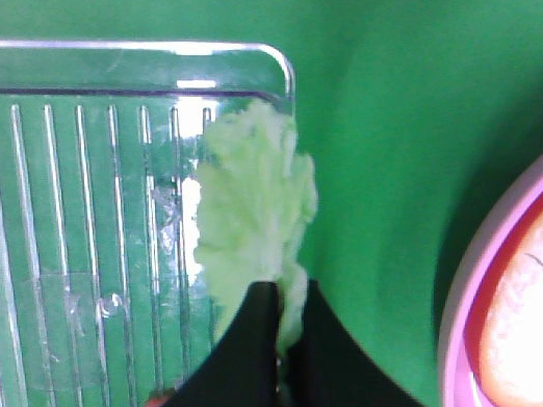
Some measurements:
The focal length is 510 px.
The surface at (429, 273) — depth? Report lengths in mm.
Around 200 mm.

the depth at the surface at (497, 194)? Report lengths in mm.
Estimated at 191 mm.

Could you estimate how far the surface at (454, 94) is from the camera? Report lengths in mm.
The camera is 179 mm from the surface at (454, 94).

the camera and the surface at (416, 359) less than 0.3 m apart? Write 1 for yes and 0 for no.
1

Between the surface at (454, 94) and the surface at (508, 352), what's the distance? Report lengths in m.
Best guess: 0.093 m.

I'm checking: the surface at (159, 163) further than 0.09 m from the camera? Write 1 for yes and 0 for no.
1

